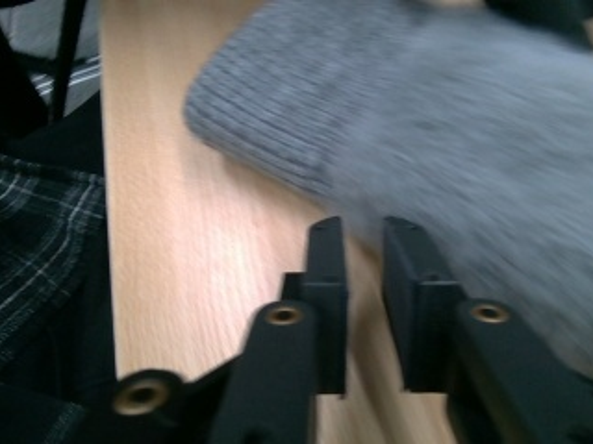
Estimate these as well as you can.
Tell me the distance between the point at (239, 198) and the point at (423, 137). Answer in millimetres. Number only. Answer: 68
Please tell me the depth of the point at (423, 137) as seen from the camera. Answer in millimetres. Number only. Answer: 116
Give me the range from the camera to the point at (443, 250). Answer in millimetres. Number only. Answer: 90
How big is the depth gap between the point at (13, 169) and the point at (178, 333)? Answer in millimetres. Number only. Answer: 118
